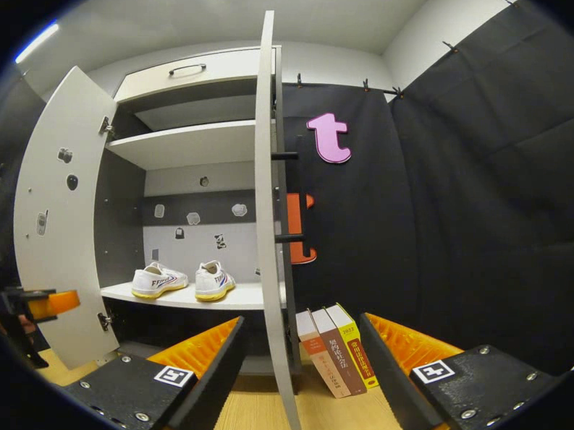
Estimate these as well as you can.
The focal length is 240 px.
| dark wall pixel | (488,196) |
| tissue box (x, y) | no tissue box in view |
| the point at (486,273) depth estimate | 52.4 cm |
| the point at (318,347) depth | 41.8 cm |
